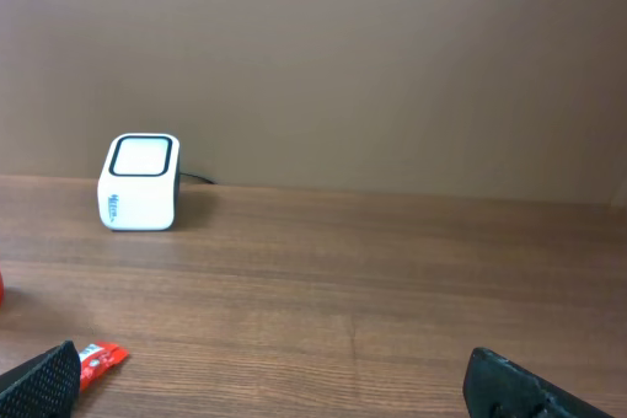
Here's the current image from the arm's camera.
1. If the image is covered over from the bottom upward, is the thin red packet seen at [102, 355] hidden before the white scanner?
yes
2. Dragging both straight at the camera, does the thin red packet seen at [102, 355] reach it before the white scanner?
yes
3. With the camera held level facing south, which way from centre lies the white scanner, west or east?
east
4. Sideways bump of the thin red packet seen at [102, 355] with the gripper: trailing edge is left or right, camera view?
right
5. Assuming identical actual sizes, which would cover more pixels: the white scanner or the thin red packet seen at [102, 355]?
the thin red packet
